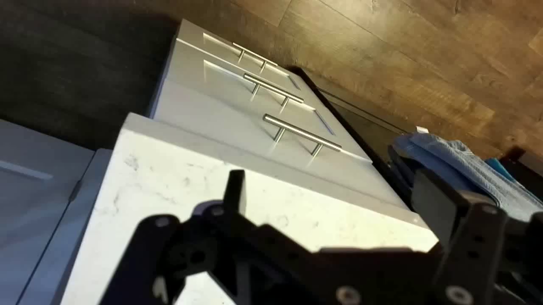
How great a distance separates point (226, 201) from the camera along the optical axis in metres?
0.126

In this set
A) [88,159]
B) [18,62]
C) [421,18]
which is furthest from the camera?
[421,18]

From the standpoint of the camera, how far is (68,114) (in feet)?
3.821

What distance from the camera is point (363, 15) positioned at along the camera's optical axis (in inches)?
47.82

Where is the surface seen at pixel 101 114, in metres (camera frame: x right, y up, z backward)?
(-0.655, 0.151, -1.191)

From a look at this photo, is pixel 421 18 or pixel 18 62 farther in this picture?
pixel 421 18

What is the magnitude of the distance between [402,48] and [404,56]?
41 millimetres

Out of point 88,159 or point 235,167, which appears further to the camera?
point 88,159

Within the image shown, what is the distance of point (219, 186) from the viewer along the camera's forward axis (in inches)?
14.18

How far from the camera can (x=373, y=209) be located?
442 millimetres

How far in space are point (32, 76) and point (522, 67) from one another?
208.4cm

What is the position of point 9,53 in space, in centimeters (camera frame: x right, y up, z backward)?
(-86.3, 33.0, -102.2)

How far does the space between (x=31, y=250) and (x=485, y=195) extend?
1.118 metres

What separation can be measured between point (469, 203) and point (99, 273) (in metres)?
0.421

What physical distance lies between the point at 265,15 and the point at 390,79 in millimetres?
638

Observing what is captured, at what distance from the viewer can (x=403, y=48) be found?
1329 millimetres

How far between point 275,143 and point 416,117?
1.277 meters

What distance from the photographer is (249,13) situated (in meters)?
1.123

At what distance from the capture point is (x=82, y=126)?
47.28 inches

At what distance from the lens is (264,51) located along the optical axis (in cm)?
120.9

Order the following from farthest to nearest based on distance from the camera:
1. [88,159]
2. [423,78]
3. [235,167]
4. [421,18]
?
[423,78] > [421,18] > [88,159] > [235,167]

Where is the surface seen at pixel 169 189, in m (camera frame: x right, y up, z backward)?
(-0.117, -0.041, -0.349)

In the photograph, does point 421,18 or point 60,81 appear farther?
point 421,18
